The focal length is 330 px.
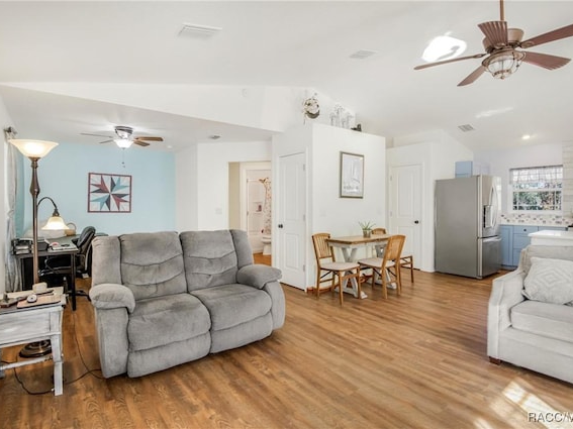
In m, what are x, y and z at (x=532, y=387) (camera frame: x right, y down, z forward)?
(1.71, 1.21, 2.34)

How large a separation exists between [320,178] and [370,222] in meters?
1.40

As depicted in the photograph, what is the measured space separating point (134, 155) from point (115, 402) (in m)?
5.75

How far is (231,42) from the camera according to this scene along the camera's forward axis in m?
3.04

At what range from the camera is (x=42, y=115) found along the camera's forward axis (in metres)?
4.25

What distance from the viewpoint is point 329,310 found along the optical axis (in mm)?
3992

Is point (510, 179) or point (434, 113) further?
point (510, 179)

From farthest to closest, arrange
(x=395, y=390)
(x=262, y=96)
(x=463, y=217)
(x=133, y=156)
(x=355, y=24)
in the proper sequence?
(x=133, y=156) → (x=463, y=217) → (x=262, y=96) → (x=355, y=24) → (x=395, y=390)

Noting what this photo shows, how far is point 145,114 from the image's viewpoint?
13.7 feet

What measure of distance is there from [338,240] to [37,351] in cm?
342

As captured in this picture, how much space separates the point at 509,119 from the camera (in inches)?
222

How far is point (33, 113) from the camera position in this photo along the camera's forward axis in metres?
4.14

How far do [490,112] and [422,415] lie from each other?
519cm

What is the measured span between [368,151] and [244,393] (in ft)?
14.5

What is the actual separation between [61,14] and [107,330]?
7.15 feet

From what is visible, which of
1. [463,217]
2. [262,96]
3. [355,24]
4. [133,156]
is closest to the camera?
[355,24]

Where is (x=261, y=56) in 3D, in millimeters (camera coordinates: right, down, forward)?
(-273, -1700, 3514)

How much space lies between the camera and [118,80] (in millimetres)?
3570

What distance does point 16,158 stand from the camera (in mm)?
4433

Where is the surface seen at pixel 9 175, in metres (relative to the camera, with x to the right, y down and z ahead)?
(-3.31, -0.47, 3.85)

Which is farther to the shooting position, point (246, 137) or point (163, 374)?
point (246, 137)

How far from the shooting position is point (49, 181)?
5.99 meters

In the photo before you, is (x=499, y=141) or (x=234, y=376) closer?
(x=234, y=376)
